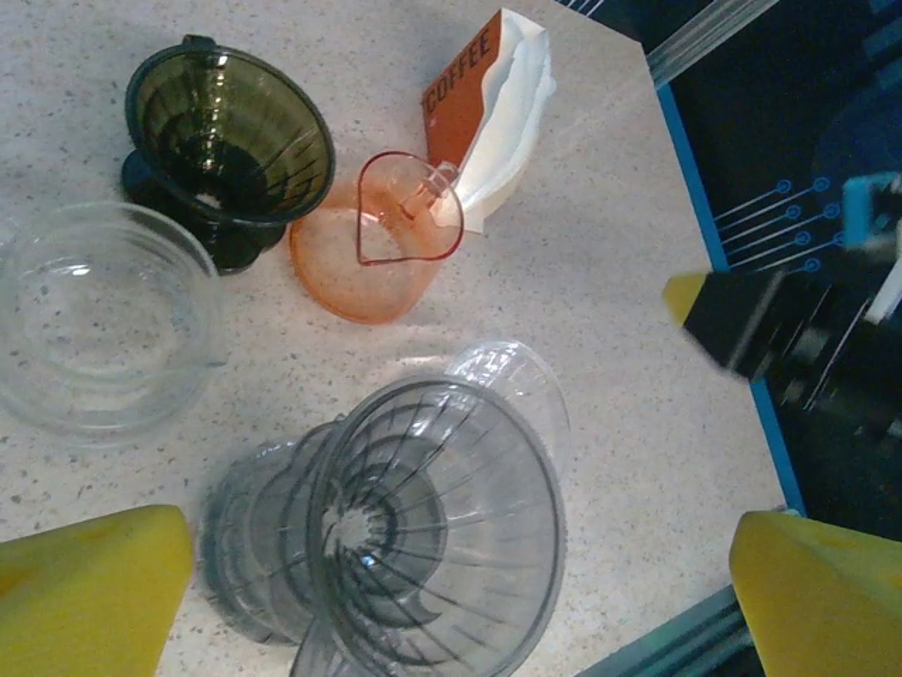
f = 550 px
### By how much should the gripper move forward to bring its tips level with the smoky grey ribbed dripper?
about 11.3 cm

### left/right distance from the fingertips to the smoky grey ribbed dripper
left by 1.5 cm

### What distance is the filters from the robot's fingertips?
about 37.4 cm

